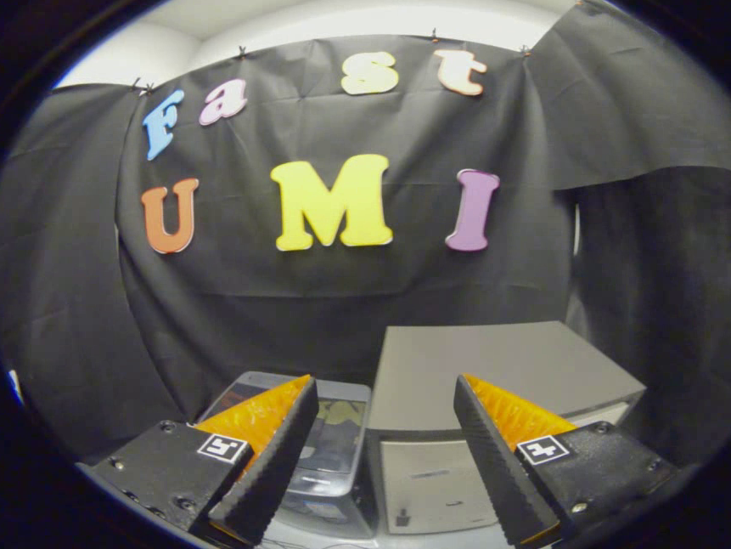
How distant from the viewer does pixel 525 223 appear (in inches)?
25.59

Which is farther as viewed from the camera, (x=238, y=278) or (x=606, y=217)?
(x=238, y=278)

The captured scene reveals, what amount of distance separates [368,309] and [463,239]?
33.9cm

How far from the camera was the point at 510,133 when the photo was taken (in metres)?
0.613

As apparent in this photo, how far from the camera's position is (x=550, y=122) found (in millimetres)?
570

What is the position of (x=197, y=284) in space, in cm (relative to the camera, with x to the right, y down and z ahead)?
(-55.4, 3.7, 77.3)

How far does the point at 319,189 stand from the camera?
0.685 m

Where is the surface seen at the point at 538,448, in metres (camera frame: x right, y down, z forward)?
(0.054, 0.066, 0.056)

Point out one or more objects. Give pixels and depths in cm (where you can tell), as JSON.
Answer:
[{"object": "booth wall", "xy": [317, 304], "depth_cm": 75.2}, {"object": "washing machine", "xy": [326, 440]}]

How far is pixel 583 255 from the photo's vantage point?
0.626m

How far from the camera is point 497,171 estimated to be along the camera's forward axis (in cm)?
64.9

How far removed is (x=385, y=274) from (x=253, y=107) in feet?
2.389

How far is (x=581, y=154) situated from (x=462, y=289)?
0.572 metres

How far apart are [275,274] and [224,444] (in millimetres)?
715

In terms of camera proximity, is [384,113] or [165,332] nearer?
[384,113]

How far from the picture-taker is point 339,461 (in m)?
0.382

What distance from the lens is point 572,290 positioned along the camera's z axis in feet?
2.243
